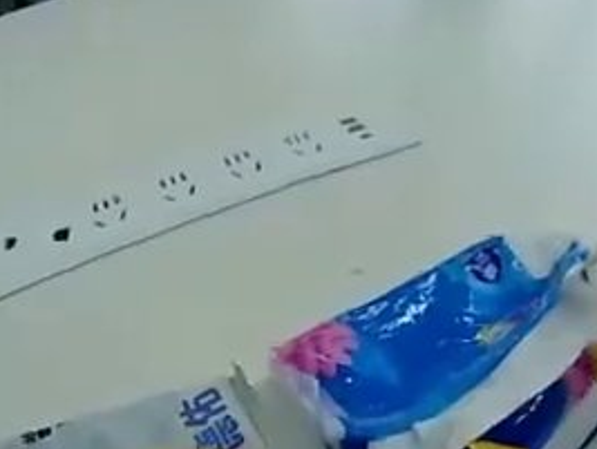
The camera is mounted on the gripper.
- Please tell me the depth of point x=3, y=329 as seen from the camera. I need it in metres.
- The camera is 0.194 metres from point x=3, y=329.
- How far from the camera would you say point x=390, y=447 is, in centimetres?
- I'd estimate 12.6 centimetres.
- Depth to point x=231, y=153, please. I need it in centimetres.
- It's about 29.6 centimetres away.
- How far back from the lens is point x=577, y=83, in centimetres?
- About 41.9 centimetres from the camera.
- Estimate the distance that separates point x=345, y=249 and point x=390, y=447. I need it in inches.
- That's roughly 4.9 inches.
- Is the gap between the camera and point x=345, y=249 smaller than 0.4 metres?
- yes
